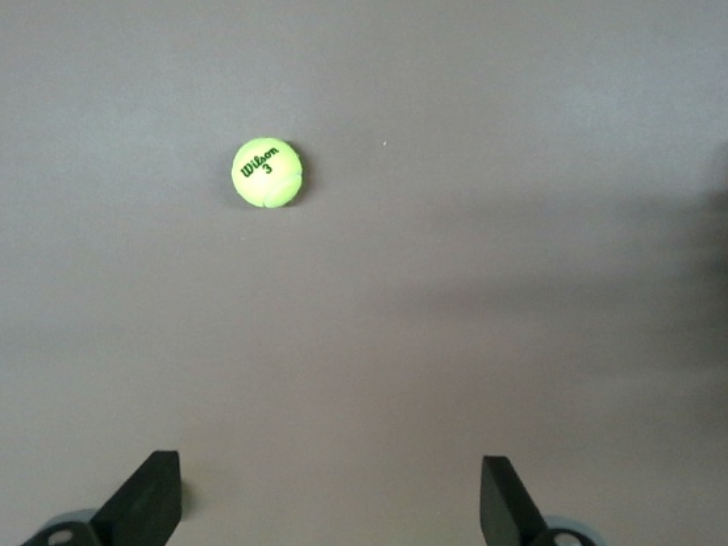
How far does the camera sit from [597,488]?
0.623 m

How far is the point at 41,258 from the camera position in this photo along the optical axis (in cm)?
56.3

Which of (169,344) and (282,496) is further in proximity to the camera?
(282,496)

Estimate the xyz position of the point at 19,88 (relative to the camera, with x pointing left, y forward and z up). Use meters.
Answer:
(0.354, 0.526, 0.189)

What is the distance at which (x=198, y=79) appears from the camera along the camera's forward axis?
524 millimetres

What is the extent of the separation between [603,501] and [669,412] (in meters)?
0.139

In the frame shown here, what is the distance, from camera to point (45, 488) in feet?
2.051

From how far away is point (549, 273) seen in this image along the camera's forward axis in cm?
56.5

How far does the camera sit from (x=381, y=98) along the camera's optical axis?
526mm

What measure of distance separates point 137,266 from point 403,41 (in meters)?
0.370

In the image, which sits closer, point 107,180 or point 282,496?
point 107,180

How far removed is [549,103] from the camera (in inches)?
20.76

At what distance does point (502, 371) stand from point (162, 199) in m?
0.426

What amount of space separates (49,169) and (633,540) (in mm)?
825

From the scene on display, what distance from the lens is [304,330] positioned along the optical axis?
0.580m

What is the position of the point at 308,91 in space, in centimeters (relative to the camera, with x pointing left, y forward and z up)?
(5.6, 52.5, 18.5)

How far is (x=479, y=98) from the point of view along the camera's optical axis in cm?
52.6

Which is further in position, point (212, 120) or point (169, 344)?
point (169, 344)

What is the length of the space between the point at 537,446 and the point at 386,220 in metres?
0.331

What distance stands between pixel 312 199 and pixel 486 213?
0.187 m

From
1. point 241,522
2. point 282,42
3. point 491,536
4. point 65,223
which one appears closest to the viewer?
point 491,536

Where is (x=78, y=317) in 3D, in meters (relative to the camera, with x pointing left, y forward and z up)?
(0.327, 0.578, -0.051)

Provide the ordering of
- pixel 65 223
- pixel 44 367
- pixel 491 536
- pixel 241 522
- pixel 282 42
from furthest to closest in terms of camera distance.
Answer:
pixel 241 522
pixel 44 367
pixel 65 223
pixel 282 42
pixel 491 536
